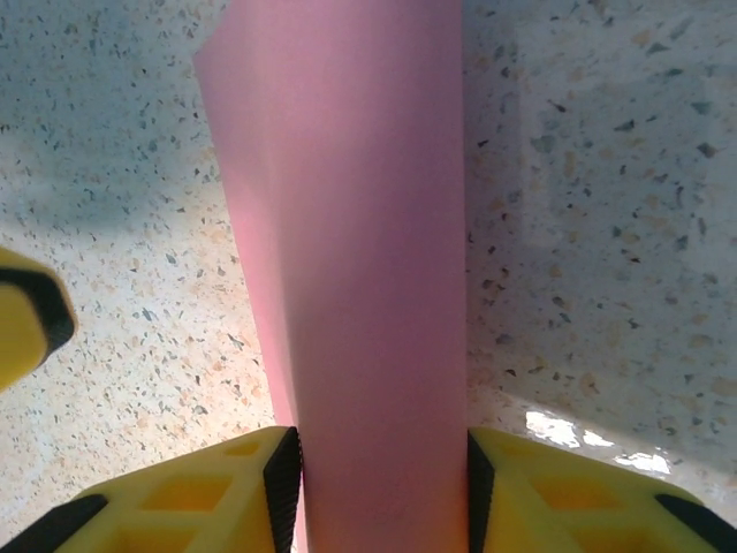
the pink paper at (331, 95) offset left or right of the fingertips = 0.7cm left
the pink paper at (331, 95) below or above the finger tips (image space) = above
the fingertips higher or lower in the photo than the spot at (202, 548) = higher
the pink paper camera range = 6.3cm
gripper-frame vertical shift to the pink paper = 6.8cm up
